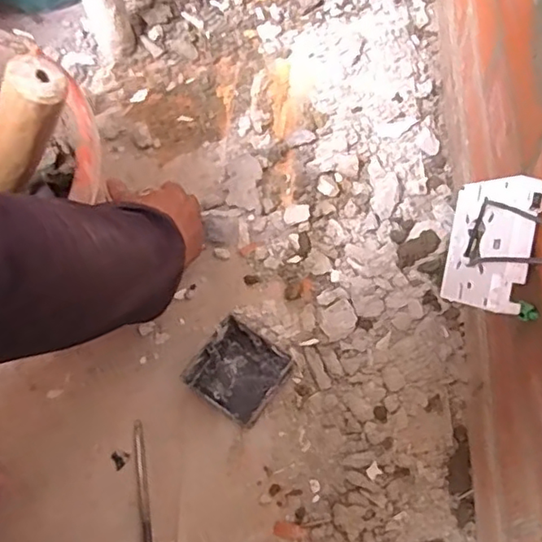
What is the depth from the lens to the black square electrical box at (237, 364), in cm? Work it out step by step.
Edges: (264, 337), (213, 406)
Real span across the view ~ 7.9 cm
Span in the image = sqrt((264 - 213)**2 + (406 - 337)**2) = 86 px
Focal length ~ 580 px
Distance = focal length * real span / span in the image = 580 * 7.9 / 86 = 53.3 cm
